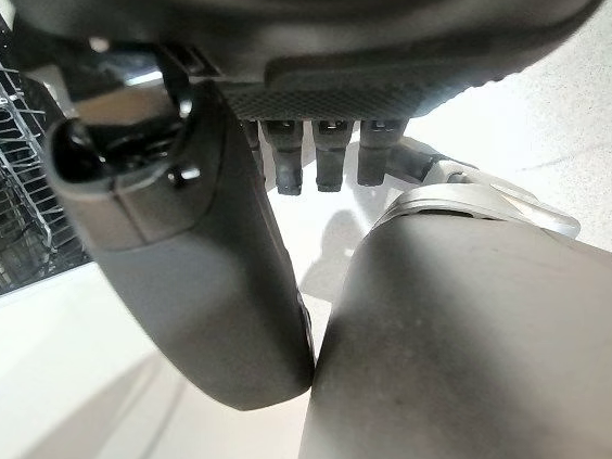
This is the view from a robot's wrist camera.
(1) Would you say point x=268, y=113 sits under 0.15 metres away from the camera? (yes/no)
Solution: yes
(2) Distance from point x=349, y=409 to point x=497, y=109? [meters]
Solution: ~0.636 metres
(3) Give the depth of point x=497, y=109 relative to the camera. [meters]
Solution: ~0.568 metres
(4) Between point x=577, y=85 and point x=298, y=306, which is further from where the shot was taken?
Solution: point x=577, y=85
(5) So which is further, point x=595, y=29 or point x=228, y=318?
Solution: point x=595, y=29
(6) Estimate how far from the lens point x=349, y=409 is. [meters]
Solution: ~0.065 metres
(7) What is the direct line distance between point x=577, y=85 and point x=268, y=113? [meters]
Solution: ~0.672 metres
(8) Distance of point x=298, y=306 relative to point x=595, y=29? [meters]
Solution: ~0.713 metres
